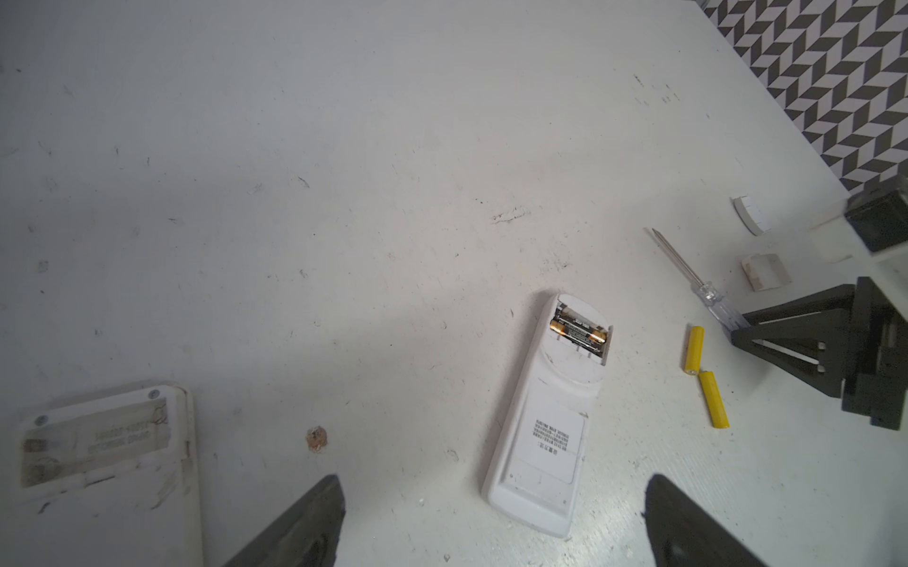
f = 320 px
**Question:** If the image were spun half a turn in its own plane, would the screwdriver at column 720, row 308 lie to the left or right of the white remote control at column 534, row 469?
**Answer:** left

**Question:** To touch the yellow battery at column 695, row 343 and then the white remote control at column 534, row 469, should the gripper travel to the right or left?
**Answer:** left

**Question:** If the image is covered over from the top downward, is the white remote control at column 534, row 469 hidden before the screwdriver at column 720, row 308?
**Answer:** no

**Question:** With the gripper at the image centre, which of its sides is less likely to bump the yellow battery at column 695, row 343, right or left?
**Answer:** left

